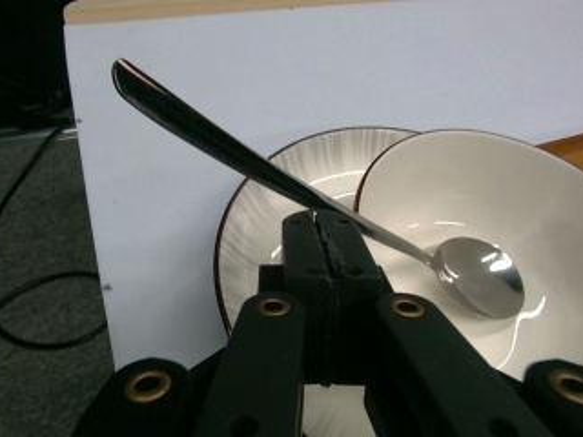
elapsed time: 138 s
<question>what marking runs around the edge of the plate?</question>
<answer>a thin dark rim line</answer>
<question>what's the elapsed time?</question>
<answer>138 s</answer>
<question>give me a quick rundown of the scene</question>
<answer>A black gripper is in front of a pale plate and a bowl on a white surface. A metal spoon lies across them with its round end in the bowl. There's grey carpet and a black cable off to the left.</answer>
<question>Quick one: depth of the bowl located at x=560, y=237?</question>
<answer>16 cm</answer>
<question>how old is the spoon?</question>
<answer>can't tell from the photo</answer>
